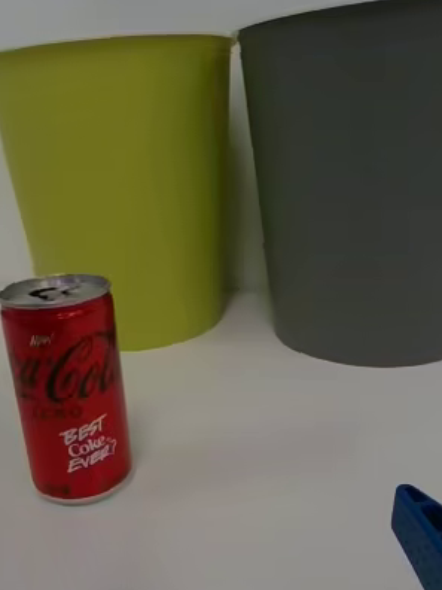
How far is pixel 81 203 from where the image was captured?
431 mm

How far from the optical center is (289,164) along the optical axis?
1.311 ft

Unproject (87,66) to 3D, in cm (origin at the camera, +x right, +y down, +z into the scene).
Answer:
(-8.8, -15.0, 39.2)

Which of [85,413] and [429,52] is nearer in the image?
[85,413]

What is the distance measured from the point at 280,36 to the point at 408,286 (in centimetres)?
17.8

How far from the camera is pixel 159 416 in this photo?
364 millimetres

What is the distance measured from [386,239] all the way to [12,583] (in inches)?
11.65

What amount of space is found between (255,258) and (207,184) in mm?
159

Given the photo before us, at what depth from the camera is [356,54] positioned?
1.139 ft

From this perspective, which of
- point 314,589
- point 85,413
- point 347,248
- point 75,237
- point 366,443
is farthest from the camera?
point 75,237

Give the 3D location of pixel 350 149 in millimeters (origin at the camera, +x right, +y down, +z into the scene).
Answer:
(79, -88, 373)

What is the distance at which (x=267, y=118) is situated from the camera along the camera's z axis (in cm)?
40.4

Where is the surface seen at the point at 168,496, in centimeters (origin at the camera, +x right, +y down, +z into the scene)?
(-2.6, 10.0, 28.3)

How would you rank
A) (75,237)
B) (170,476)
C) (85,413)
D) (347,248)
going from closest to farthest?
(85,413)
(170,476)
(347,248)
(75,237)

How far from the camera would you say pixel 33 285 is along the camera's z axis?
0.895 feet

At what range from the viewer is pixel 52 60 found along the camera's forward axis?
391 millimetres

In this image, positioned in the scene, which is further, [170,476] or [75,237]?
[75,237]

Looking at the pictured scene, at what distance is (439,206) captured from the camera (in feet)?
1.255

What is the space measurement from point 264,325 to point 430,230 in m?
0.175

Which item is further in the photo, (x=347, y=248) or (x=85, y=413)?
(x=347, y=248)

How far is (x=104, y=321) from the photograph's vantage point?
0.852 ft

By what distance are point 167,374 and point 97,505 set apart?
0.515 feet

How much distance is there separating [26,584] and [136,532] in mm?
53
